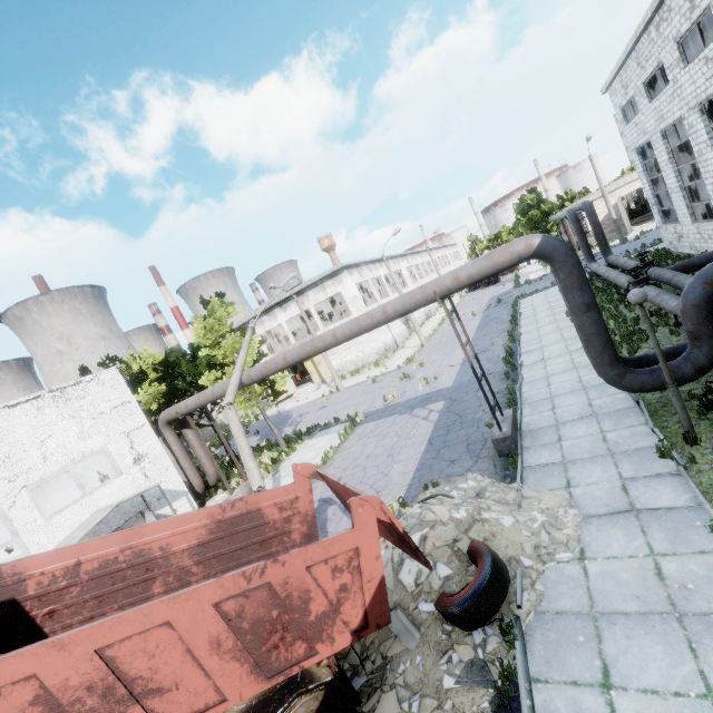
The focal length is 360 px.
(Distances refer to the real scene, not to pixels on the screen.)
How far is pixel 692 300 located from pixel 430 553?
7.60 metres

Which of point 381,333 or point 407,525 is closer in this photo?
point 407,525

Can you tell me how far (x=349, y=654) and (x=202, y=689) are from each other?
3.31 meters

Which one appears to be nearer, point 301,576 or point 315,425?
point 301,576

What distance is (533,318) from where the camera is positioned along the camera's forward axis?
23594 mm

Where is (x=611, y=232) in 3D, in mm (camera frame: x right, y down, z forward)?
(28362, -13840, 39719)

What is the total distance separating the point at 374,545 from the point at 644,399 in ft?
29.2

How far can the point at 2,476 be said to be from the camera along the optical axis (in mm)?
11320

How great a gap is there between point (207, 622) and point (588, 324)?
922 centimetres

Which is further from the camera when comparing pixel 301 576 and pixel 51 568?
pixel 51 568

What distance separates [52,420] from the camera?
12844mm

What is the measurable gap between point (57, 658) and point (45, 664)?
0.10 meters

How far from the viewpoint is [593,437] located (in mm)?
9156

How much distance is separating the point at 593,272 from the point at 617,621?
2681cm

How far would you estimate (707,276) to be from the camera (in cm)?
737

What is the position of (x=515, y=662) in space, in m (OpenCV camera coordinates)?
(2.28, 4.40, 5.13)

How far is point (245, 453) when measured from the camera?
485 inches

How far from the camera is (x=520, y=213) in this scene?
41.6 metres

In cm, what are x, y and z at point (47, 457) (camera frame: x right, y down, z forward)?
(-1072, 350, 1237)

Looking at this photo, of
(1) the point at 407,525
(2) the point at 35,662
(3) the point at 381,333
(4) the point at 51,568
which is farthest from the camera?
(3) the point at 381,333

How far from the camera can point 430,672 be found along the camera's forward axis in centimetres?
544

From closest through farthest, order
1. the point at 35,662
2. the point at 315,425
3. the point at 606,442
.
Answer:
1. the point at 35,662
2. the point at 606,442
3. the point at 315,425

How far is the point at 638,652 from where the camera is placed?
4633 millimetres
